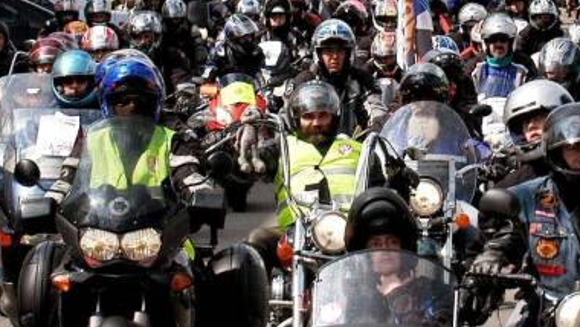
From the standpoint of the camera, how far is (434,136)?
1251 cm

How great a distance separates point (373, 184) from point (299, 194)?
112cm

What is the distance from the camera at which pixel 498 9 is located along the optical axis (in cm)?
2494

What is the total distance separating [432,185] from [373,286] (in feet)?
5.55

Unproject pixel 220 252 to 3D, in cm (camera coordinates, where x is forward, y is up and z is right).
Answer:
(1126, -38, -29)

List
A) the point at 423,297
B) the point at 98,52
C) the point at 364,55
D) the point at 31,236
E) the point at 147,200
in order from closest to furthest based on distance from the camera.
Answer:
the point at 423,297 → the point at 147,200 → the point at 31,236 → the point at 98,52 → the point at 364,55

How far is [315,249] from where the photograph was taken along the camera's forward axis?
987cm

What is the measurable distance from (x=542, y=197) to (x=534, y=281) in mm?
409

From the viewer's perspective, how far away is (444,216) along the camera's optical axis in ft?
33.2

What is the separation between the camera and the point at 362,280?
28.3 feet

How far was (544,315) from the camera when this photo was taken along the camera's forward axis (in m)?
9.23

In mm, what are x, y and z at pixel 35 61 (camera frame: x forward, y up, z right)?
(16825, 640, -1602)

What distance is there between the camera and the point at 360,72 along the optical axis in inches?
646

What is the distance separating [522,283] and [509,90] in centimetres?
960

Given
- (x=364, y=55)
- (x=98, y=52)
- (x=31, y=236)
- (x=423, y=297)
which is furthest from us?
(x=364, y=55)

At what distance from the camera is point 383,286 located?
8605mm

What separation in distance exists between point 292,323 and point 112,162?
1198 mm

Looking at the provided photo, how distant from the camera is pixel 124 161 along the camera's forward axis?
10.6 meters

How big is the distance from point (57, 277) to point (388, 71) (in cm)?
933

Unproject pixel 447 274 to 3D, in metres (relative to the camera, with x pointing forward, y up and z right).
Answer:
(8.77, -0.36, 0.52)

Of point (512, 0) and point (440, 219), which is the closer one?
point (440, 219)

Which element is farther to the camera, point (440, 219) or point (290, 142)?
point (290, 142)

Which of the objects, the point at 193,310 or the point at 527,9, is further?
the point at 527,9
